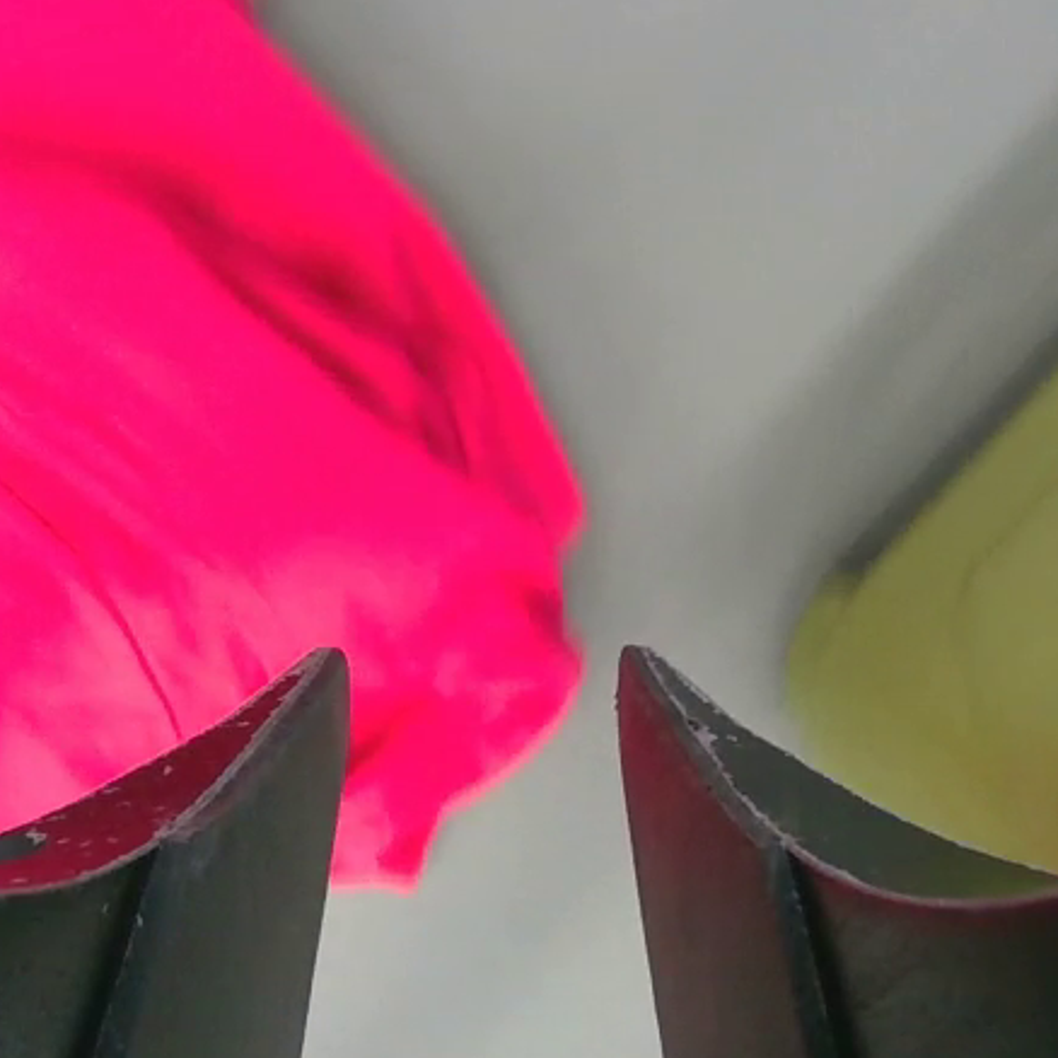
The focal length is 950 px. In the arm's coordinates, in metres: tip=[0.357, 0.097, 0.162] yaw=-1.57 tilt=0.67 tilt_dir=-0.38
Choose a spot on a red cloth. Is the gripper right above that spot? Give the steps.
Red cloth: pixel (131, 404)
Where the gripper would land: (379, 531)
Error right in the image ≈ -0.055 m
Error up in the image ≈ 0.032 m
Image right, in the arm's axes = (cos(yaw), sin(yaw)) = (cos(-1.57), sin(-1.57)) = (0.001, -1.000)
Image up, in the arm's axes = (-sin(yaw), cos(yaw)) = (1.000, 0.001)
Move = error right * image right + error up * image up = -0.055 * (0.001, -1.000) + 0.032 * (1.000, 0.001) = (0.032, 0.055) m
New position = tip + move = (0.357, 0.097) + (0.032, 0.055) = (0.389, 0.152) m
Distance to move = sqrt(0.032^2 + 0.055^2) = 0.064 m
Lined up (within 0.02 m)? 0.064 >= 0.02, so no
